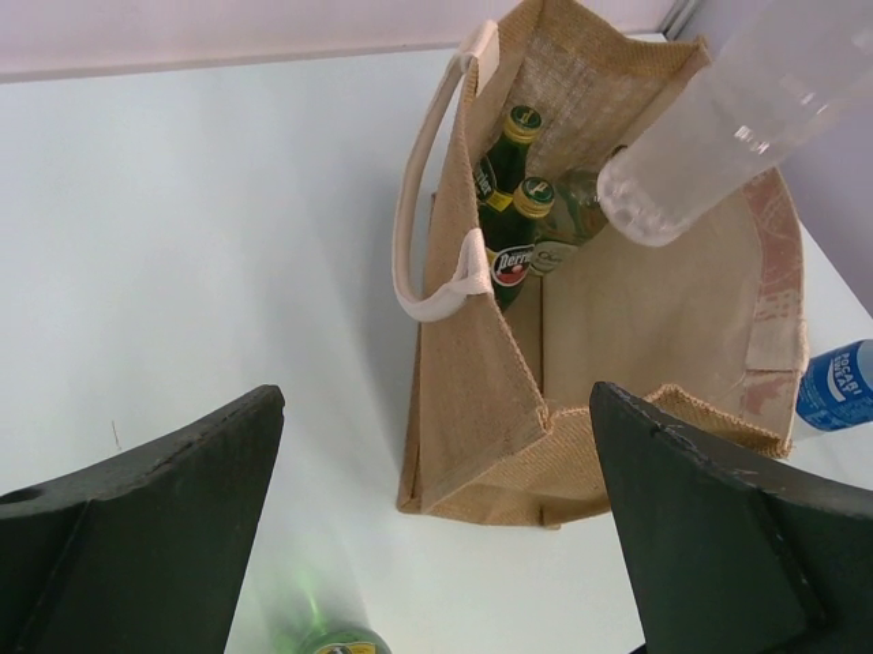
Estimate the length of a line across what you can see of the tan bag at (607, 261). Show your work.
True size ≈ 27.0 cm
Edges: (394, 266), (801, 257)
Size in pixels = √((801 − 394)² + (266 − 257)²) = 407 px
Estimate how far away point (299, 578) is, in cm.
40.6
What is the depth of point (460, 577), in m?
0.435
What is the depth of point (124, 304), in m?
0.459
